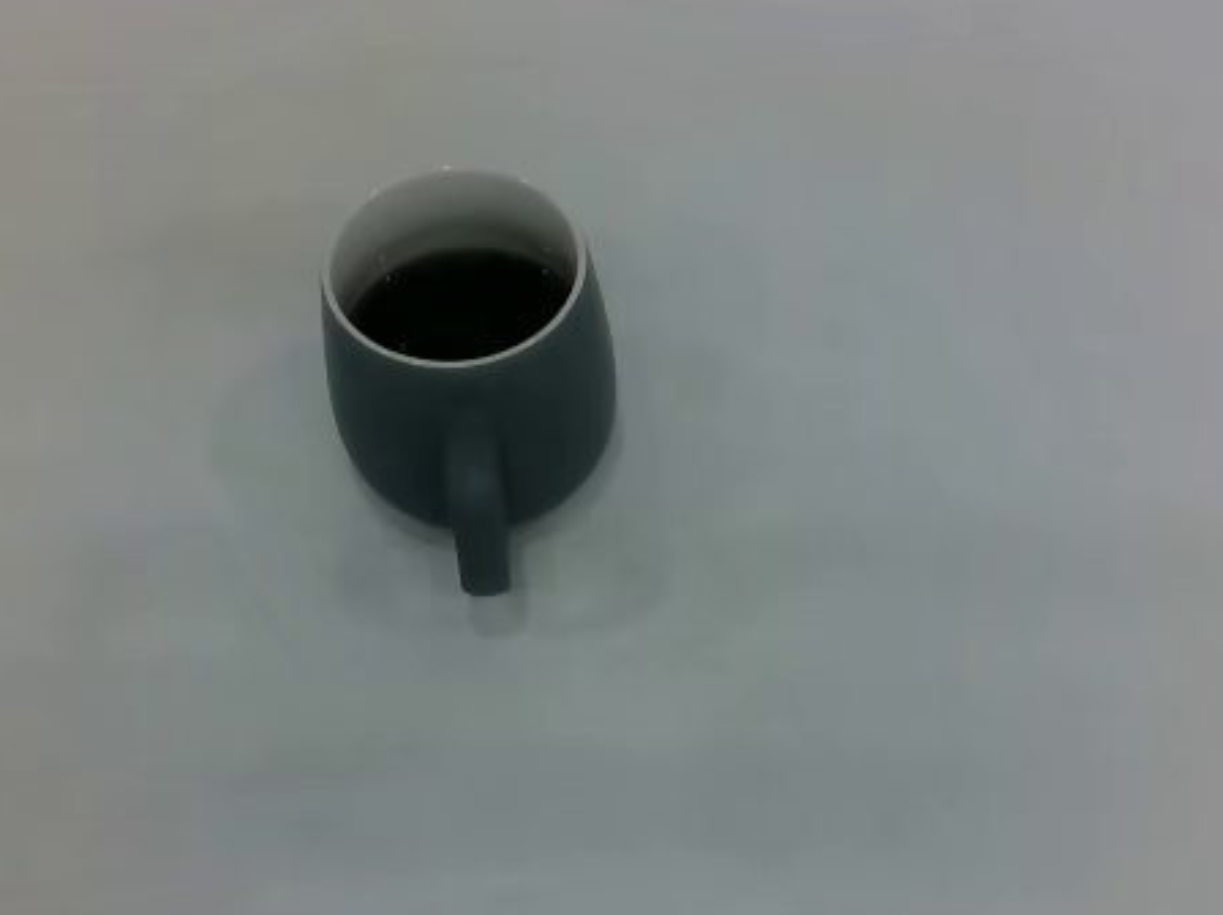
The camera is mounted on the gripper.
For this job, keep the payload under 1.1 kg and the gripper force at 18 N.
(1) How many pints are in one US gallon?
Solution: 8 pints
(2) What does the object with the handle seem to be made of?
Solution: Ceramic
(3) So how long's the cup at pixel (480, 426)?
Solution: 0.139 m
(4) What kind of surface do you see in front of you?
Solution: A plain, pale grey surface
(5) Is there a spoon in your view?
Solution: No, there is no spoon in view.
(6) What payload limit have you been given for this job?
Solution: 1.1 kg
